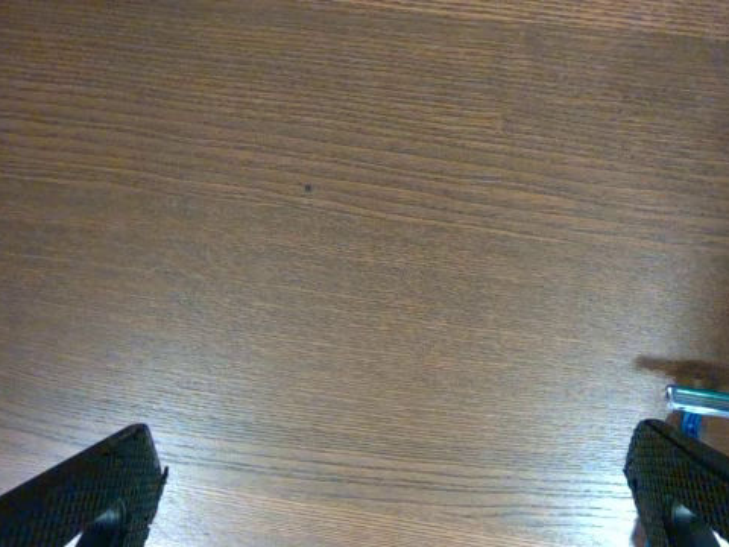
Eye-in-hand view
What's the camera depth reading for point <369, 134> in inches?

about 10.1 inches

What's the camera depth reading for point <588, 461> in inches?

about 10.6 inches

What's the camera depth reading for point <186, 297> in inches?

about 11.4 inches

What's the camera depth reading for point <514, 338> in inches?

about 10.4 inches

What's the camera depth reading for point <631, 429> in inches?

about 10.3 inches

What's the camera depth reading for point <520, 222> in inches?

about 9.9 inches

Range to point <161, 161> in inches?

about 10.9 inches

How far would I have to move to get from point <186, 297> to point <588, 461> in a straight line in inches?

about 9.7 inches

